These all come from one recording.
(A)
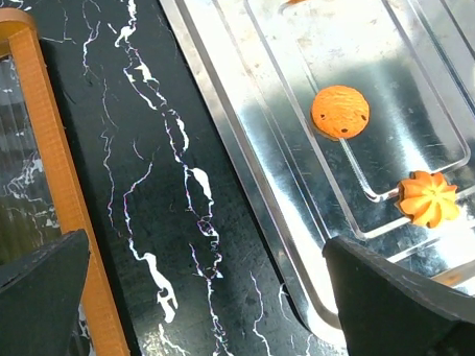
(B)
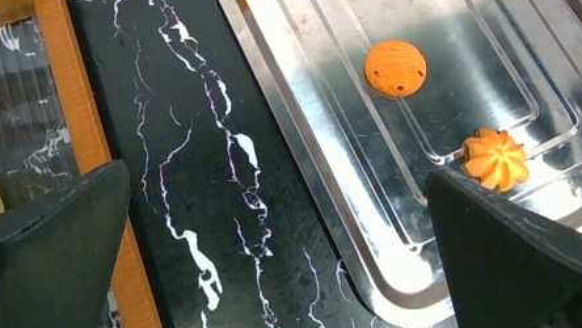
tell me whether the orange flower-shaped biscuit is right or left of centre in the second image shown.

Right.

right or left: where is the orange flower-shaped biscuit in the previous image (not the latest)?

Right.

